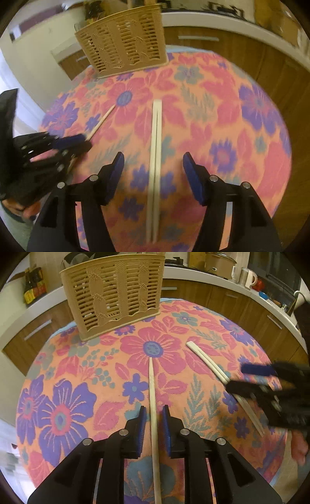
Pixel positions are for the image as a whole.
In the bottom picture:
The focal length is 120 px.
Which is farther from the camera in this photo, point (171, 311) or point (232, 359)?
point (171, 311)

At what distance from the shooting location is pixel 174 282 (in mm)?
346

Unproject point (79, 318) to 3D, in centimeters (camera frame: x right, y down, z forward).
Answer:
(-12.8, -10.5, 15.3)

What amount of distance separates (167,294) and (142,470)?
1.737 feet

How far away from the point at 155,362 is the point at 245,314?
980 millimetres

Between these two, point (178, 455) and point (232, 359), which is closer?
point (178, 455)

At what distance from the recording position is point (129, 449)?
6.6cm

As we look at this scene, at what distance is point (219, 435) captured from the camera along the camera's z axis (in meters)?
0.117

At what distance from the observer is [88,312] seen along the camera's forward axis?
154 mm

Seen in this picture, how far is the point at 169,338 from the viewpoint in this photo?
198 mm

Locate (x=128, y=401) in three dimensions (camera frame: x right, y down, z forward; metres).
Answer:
(-0.031, 0.024, 0.136)

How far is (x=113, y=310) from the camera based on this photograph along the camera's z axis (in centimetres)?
17.8

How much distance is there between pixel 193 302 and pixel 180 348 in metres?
0.455

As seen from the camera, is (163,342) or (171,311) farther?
(171,311)

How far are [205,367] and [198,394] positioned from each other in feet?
0.164

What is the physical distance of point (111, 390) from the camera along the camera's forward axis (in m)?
0.142

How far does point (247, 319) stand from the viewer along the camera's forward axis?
631mm
